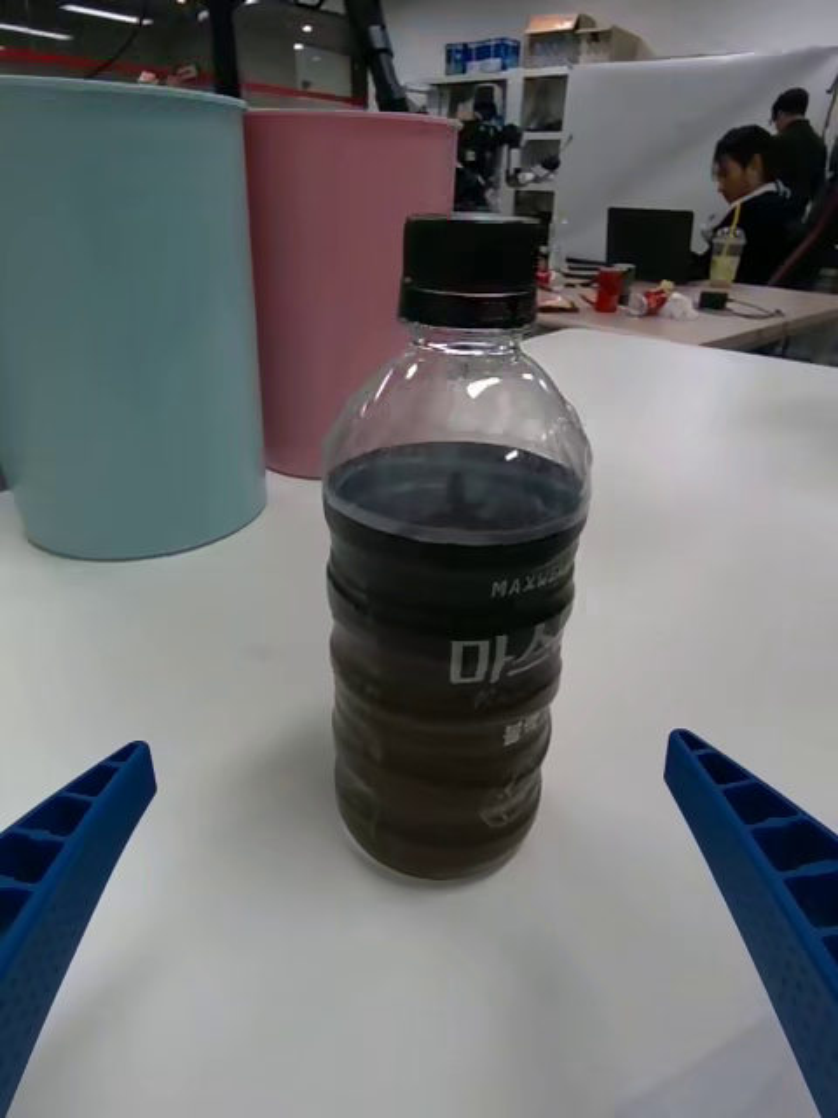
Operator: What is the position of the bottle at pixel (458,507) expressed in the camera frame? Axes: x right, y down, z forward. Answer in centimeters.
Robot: [0.9, -1.2, 14.9]
